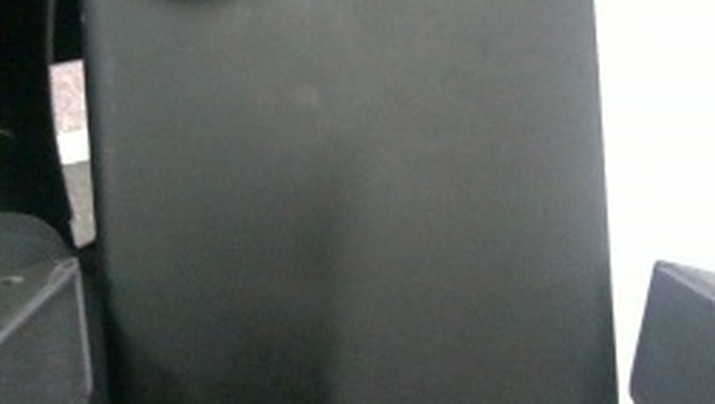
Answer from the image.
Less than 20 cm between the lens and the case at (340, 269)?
yes
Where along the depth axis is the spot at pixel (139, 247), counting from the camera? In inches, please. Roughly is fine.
about 3 in
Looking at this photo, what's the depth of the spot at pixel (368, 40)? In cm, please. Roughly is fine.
about 9 cm
